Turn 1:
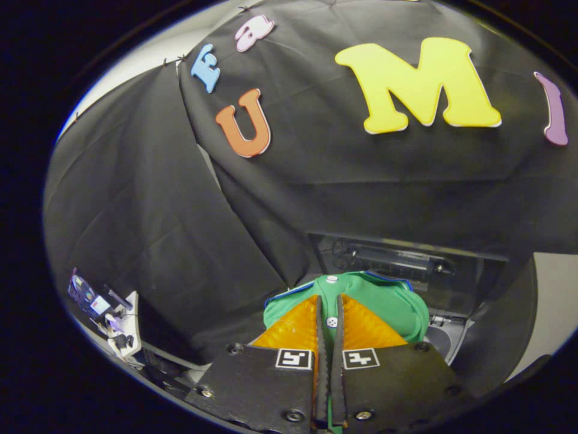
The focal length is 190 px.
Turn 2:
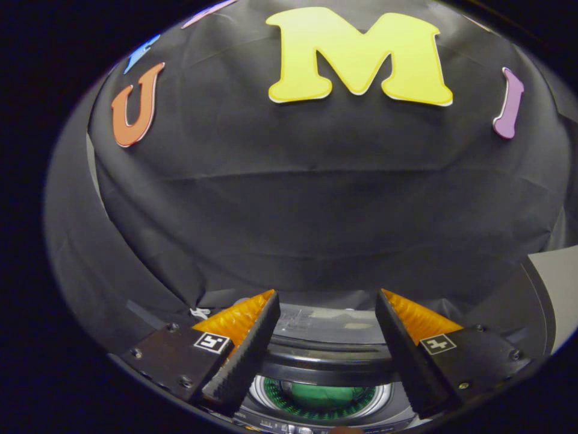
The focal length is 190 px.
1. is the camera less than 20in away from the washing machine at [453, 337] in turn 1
yes
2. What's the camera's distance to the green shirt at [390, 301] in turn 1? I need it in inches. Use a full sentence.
The depth at the green shirt at [390, 301] in turn 1 is 5.0in.
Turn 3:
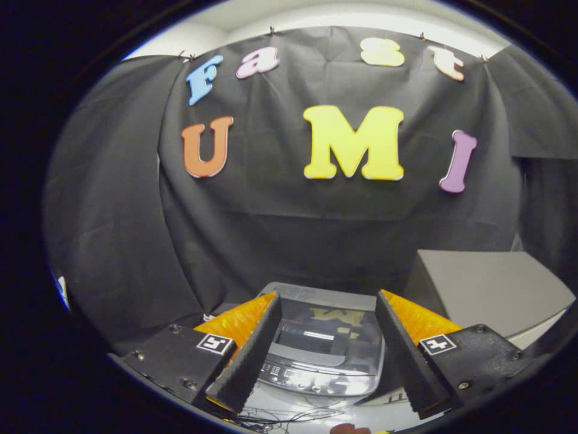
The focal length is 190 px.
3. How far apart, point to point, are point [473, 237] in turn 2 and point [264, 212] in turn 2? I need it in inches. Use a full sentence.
The segment joining point [473, 237] in turn 2 and point [264, 212] in turn 2 has a length of 22.3in.
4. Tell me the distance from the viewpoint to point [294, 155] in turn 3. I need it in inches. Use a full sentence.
Seen from the camera, point [294, 155] in turn 3 lies at a depth of 14.4in.
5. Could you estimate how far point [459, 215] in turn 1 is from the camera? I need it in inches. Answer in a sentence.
The distance from the camera to point [459, 215] in turn 1 comes out to 16.6in.
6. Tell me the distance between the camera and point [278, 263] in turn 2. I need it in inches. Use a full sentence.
Point [278, 263] in turn 2 has a depth from the camera of 20.2in.
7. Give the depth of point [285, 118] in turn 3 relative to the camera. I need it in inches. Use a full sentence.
Along the camera's viewing axis, point [285, 118] in turn 3 is 13.5in out.
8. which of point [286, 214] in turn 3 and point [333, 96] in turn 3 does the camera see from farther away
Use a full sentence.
When point [286, 214] in turn 3 and point [333, 96] in turn 3 are compared by camera distance, the farther is point [286, 214] in turn 3.
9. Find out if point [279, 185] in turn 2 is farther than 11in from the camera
yes
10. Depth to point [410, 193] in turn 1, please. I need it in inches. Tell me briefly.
From the lens, point [410, 193] in turn 1 is about 19.4in away.
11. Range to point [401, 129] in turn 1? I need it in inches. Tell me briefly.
From the lens, point [401, 129] in turn 1 is about 15.4in away.
